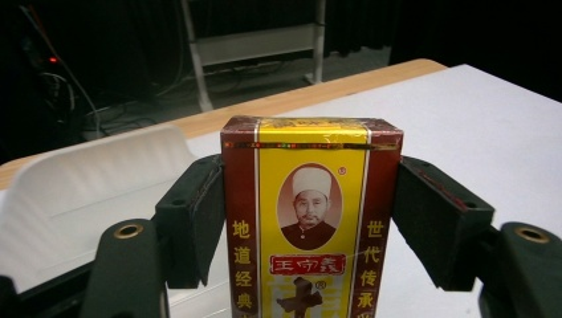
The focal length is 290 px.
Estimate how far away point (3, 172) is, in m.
0.38
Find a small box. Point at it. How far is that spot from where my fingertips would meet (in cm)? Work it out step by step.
Where the fingertips would meet: at (305, 178), depth: about 11.4 cm
Small box: at (310, 167), depth: about 9.0 cm
Ahead = object depth - fingertip depth = 9.0 - 11.4 = -2.4 cm
Right of the fingertips: about 0.0 cm
Down from the fingertips: about -0.5 cm
Total distance = sqrt(ahead^2 + right^2 + down^2) = sqrt((-2.4)^2 + 0.0^2 + (-0.5)^2) = 2.5 cm
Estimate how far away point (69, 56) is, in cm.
142.2
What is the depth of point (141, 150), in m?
0.26
